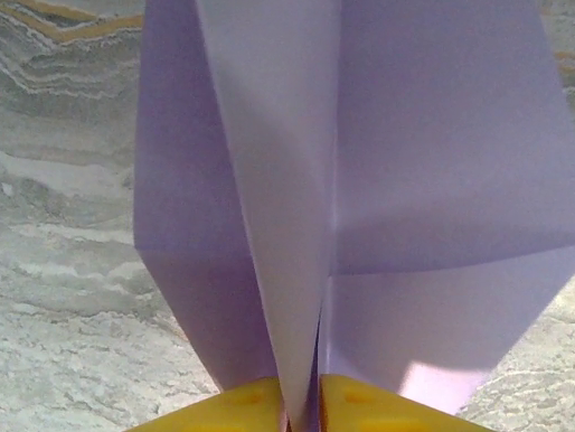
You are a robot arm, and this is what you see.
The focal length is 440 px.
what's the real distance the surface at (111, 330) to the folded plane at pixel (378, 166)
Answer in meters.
0.078 m

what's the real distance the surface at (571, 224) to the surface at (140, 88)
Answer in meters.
0.105 m

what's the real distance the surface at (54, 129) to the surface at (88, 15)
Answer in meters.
0.025 m

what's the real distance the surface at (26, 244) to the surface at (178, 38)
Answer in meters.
0.061 m

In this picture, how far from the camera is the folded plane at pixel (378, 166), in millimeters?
96 mm

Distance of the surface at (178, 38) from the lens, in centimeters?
9.1 cm

